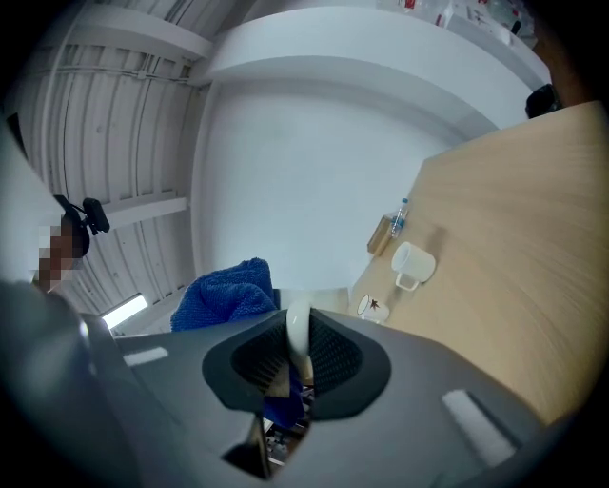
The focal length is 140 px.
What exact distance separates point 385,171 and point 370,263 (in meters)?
0.59

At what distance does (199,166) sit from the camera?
1.16m

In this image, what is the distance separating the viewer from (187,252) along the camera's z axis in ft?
5.39

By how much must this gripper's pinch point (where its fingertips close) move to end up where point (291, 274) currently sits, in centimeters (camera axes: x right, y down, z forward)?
(-9.3, 25.6, 111.0)

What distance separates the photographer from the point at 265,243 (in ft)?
3.97

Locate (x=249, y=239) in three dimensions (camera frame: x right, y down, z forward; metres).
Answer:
(-0.487, 0.004, 1.261)

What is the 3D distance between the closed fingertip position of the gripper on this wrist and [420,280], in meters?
0.39

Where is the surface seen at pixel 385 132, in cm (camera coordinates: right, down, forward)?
(47.1, -60.5, 63.9)

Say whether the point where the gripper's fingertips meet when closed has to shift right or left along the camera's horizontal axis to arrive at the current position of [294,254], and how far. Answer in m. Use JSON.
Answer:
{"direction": "left", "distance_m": 0.062}

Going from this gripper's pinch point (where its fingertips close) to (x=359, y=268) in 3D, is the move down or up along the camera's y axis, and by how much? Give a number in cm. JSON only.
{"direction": "down", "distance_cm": 15.6}

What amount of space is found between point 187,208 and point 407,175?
199.9 centimetres

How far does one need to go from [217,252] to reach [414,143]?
6.547 ft

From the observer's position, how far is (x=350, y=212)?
2.872ft

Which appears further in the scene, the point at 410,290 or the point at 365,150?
the point at 365,150

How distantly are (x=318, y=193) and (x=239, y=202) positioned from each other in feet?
2.31

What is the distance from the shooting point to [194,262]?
5.385 ft

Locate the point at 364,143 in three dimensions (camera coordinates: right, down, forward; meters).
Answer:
(0.359, -0.556, 0.705)

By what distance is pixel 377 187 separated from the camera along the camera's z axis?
0.77 meters

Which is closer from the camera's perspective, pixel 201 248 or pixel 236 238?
pixel 236 238

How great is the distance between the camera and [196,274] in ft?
5.74

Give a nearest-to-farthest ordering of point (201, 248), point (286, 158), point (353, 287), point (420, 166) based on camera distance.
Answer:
point (420, 166) < point (286, 158) < point (353, 287) < point (201, 248)

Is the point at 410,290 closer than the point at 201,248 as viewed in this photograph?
Yes

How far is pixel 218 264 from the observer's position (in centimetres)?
159.4

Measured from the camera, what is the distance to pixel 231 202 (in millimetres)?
1201

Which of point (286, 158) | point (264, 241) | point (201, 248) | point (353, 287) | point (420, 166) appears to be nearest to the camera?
point (420, 166)

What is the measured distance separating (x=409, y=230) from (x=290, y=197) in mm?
755

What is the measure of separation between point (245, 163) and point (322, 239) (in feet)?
2.81
